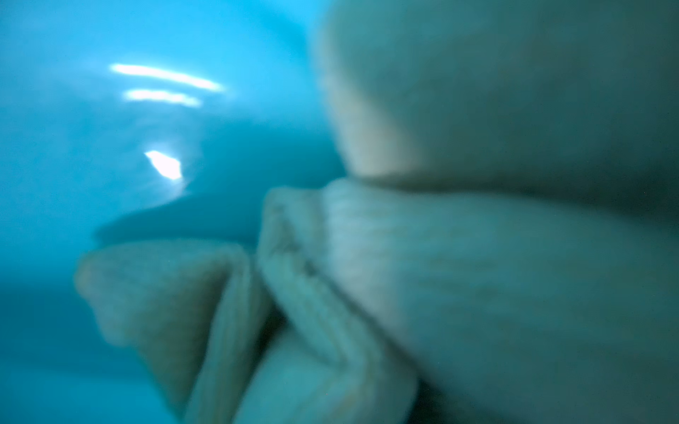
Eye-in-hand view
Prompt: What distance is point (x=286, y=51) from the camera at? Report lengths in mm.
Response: roughly 62 millimeters

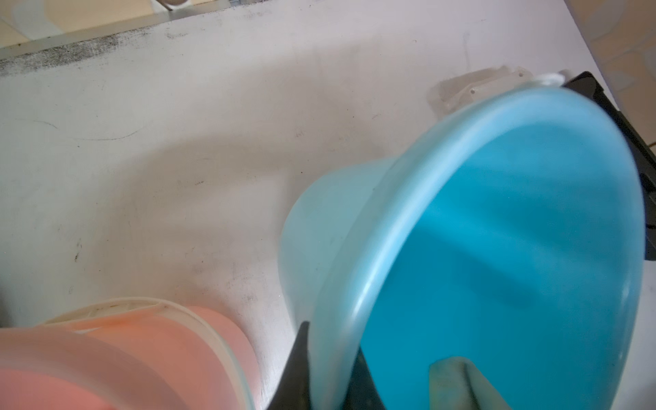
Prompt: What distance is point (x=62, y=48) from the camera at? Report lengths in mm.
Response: roughly 313 millimeters

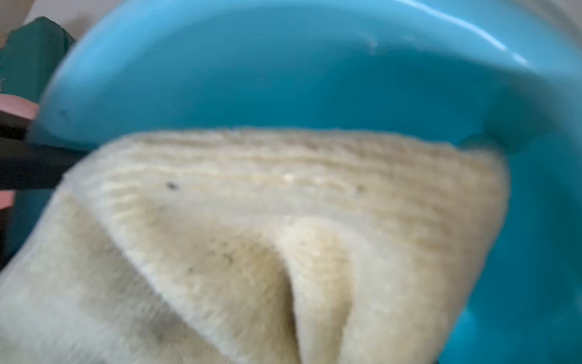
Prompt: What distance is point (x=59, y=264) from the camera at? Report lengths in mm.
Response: roughly 87 millimeters

